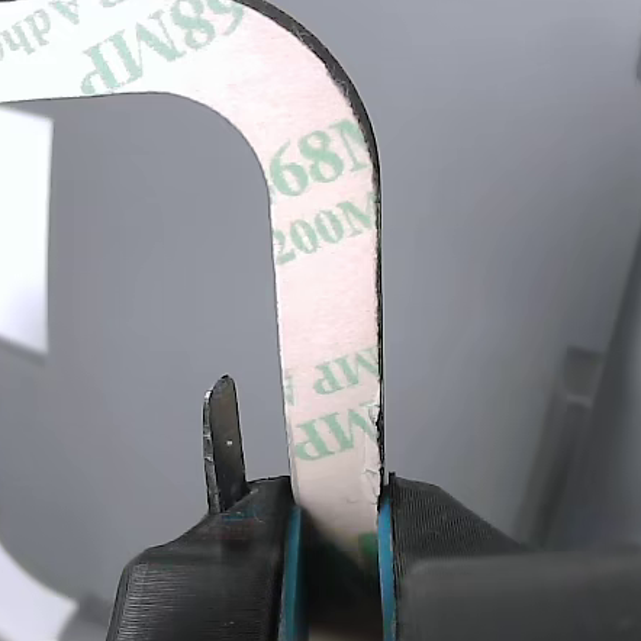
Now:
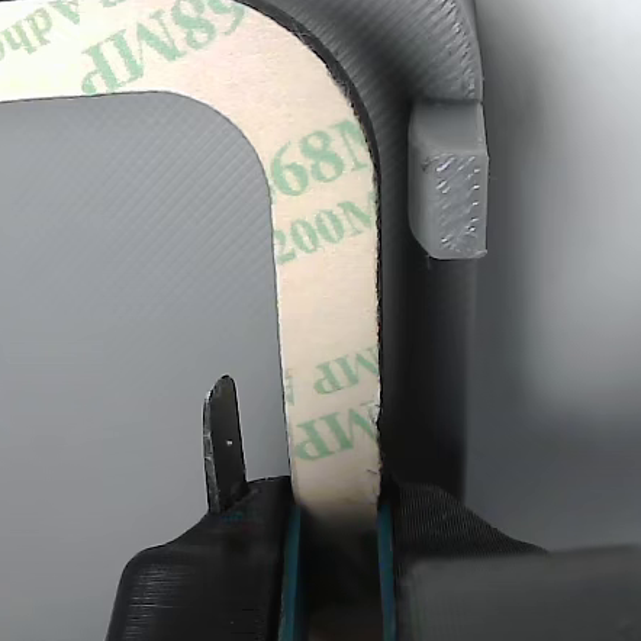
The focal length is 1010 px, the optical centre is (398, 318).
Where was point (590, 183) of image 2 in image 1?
out of view
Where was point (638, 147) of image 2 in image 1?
out of view
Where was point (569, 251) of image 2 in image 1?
out of view
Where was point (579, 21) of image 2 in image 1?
out of view
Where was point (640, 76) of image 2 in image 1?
out of view
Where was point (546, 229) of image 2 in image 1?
out of view
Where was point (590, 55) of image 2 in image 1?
out of view
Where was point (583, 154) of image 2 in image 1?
out of view
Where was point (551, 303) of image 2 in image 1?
out of view
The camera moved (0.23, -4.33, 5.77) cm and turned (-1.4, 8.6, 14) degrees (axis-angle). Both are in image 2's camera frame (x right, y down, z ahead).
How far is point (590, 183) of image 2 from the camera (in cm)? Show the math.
Match in image 1: out of view, so can't triangulate
Estimated depth ≈ 17.8 cm
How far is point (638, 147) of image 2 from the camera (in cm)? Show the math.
Match in image 1: out of view, so can't triangulate
Estimated depth ≈ 17.4 cm
